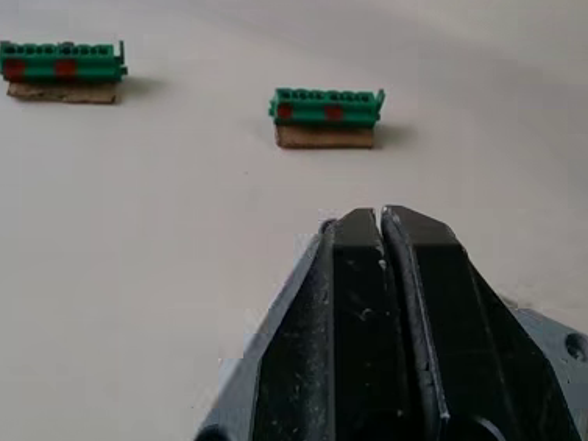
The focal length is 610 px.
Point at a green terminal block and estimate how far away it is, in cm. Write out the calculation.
Location: (22, 63)
Opposite edges: (62, 42), (62, 81)
Size in pixels = 81 − 42 = 39 px
Real size ≈ 1.5 cm
Distance = focal length × real size / size in pixels = 610 × 1.5 / 39 = 23.5 cm
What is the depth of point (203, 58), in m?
0.28
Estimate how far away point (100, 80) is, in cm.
24.9
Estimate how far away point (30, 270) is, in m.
0.19
